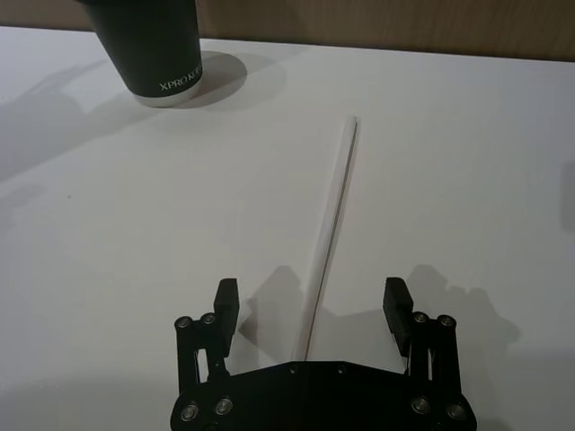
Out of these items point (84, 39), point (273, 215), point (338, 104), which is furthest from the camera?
point (84, 39)

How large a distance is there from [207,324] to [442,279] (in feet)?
0.451

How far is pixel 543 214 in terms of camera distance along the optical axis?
23.4 centimetres

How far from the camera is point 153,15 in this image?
23.3 cm

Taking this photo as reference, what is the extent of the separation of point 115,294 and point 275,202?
0.113m

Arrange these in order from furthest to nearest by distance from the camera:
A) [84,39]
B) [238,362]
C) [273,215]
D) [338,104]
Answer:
[84,39] → [338,104] → [273,215] → [238,362]

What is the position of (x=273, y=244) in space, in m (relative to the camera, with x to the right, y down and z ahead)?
(-0.010, 0.018, 0.222)

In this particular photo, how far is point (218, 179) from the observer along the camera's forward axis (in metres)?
0.254

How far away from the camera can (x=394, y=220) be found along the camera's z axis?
0.762 feet

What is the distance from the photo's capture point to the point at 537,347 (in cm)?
18.2

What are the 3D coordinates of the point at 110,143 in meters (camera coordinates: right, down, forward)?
(-0.141, -0.057, 0.277)

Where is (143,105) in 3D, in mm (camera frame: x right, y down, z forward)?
(-127, -96, 306)

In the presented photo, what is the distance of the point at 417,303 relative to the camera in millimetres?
198

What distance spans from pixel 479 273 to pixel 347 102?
176mm

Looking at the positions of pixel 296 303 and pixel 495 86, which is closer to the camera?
pixel 296 303

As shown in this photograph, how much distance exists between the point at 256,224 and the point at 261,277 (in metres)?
0.038

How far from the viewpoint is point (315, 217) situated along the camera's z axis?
234mm

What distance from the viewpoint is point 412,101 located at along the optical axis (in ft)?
1.009

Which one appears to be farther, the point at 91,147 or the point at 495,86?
the point at 495,86

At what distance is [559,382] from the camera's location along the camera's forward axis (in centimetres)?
17.2

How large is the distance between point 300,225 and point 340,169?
0.058 m

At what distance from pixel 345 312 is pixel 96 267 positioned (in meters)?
0.150

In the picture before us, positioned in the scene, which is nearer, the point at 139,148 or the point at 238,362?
the point at 238,362
